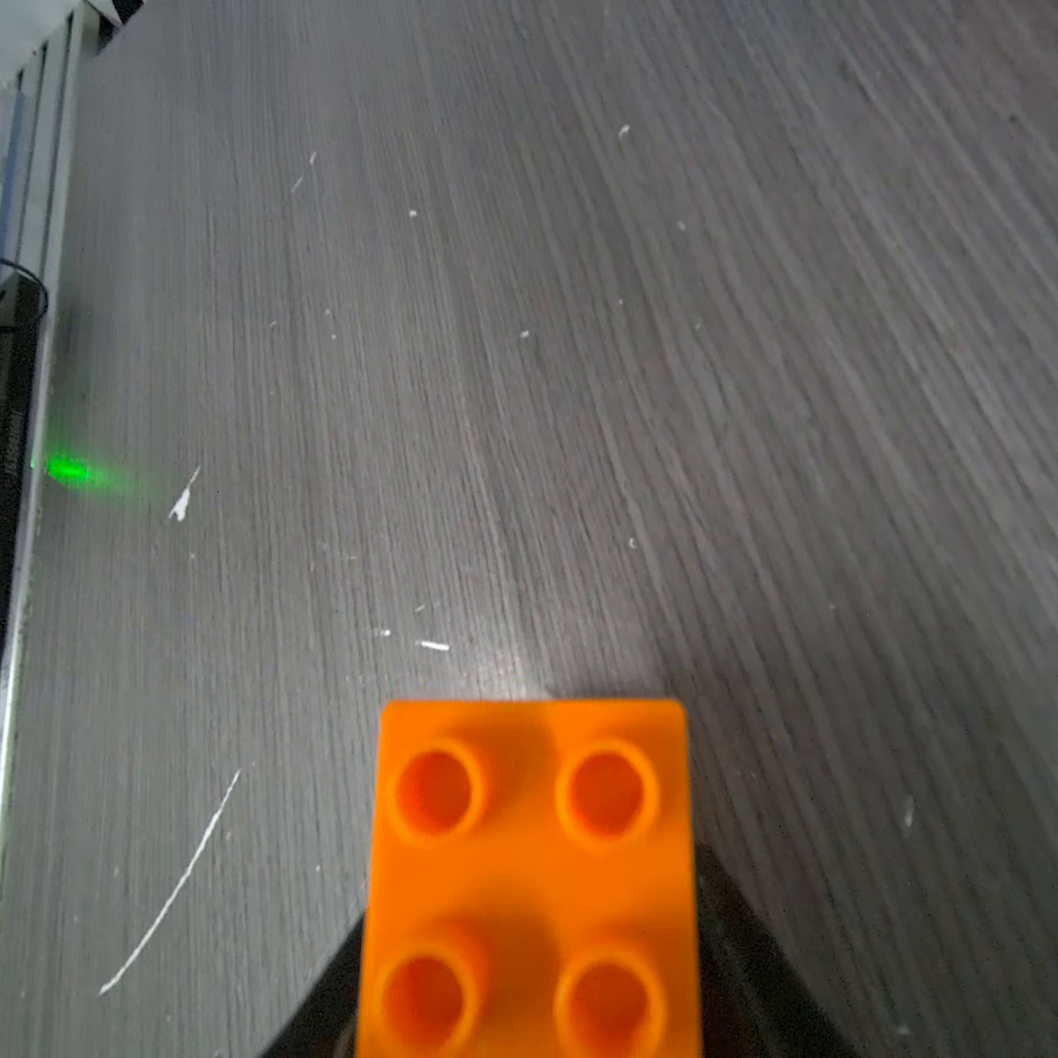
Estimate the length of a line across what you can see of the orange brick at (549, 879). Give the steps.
Physical size ≈ 3.3 cm
Edge pixels: (370, 879), (692, 879)
Size in the image = 692 - 370 = 322 px
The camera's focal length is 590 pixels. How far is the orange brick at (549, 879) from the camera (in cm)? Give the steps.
Depth = focal length * physical size / size in the image = 590 * 3.3 / 322 = 6.0 cm
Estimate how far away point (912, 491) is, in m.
0.108
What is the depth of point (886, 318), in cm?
11.6
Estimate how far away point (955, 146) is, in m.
0.118
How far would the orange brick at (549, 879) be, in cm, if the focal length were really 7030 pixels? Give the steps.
Depth = focal length * physical size / size in the image = 7030 * 3.3 / 322 = 72.0 cm
